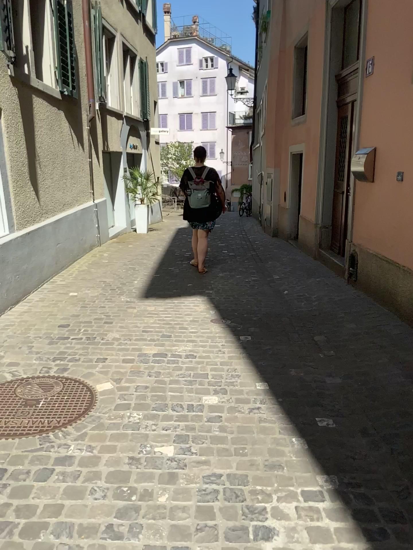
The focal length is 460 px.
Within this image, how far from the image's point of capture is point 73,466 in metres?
2.01

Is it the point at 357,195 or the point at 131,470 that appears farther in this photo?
the point at 357,195

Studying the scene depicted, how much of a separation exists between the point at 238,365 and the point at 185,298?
169 centimetres

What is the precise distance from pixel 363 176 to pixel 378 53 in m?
1.13

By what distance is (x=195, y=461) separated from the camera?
207 centimetres

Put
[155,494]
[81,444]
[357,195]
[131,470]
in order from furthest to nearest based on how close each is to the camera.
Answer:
1. [357,195]
2. [81,444]
3. [131,470]
4. [155,494]

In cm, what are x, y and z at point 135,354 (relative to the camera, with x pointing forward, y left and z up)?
(328, 51, -58)

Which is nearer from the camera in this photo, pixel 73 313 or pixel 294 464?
pixel 294 464

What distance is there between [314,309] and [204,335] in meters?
1.26

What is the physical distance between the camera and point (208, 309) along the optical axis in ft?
14.4

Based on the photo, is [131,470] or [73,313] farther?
[73,313]

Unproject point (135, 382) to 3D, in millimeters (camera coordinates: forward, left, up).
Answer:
(2844, 446, -677)

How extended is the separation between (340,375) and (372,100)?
2.89 meters

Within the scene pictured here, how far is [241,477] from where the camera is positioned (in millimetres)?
1978

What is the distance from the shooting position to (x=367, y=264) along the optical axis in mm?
4598

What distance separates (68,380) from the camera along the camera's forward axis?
2.85m

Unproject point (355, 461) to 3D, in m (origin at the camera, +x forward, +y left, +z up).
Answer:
(2.10, -0.68, -0.87)

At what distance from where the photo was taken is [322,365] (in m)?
3.14

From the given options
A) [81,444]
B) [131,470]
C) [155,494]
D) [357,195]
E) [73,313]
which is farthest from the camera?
[357,195]

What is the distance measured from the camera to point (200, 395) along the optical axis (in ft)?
8.82

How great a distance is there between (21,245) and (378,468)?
363cm

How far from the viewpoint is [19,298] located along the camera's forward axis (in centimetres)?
435

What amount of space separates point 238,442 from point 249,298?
8.74 feet
